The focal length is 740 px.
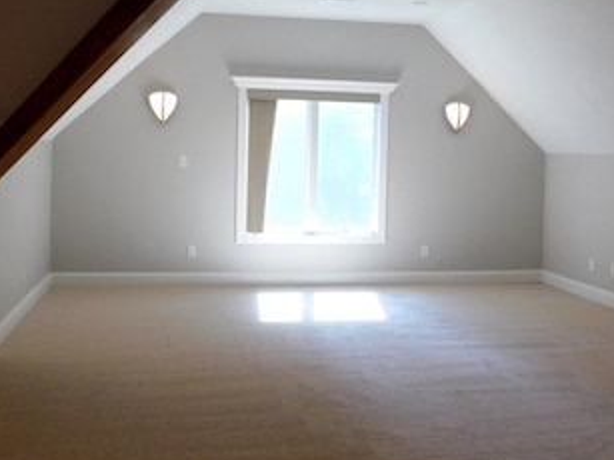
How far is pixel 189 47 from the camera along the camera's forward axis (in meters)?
7.32

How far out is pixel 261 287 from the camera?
746 centimetres

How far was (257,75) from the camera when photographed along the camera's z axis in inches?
292

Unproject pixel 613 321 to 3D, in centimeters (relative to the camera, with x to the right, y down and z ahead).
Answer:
(255, 76, 607)

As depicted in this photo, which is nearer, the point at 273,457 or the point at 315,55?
the point at 273,457

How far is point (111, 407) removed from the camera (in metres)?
3.97

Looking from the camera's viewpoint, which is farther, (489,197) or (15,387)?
(489,197)

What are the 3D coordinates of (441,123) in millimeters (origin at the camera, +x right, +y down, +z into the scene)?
(1431, -1141, 7755)

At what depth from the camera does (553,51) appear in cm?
586

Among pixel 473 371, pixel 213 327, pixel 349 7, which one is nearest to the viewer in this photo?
pixel 473 371

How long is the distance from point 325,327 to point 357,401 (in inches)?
69.0

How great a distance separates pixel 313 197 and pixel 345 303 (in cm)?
150

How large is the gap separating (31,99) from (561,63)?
4043mm

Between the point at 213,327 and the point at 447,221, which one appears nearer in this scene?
the point at 213,327

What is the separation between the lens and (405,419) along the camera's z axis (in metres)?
3.77

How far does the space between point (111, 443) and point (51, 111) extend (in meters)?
2.01

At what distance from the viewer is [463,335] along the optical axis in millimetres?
5566

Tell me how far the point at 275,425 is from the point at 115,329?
7.87ft

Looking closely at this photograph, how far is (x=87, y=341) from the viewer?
17.5 feet

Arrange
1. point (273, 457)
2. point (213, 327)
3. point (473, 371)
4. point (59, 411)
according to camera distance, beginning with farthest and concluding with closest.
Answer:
point (213, 327) > point (473, 371) > point (59, 411) > point (273, 457)

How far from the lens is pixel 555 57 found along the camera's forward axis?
591 cm

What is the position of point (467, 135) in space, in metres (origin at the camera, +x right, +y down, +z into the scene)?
(1.72, -1.02, 7.81)

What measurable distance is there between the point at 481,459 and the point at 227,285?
14.9ft
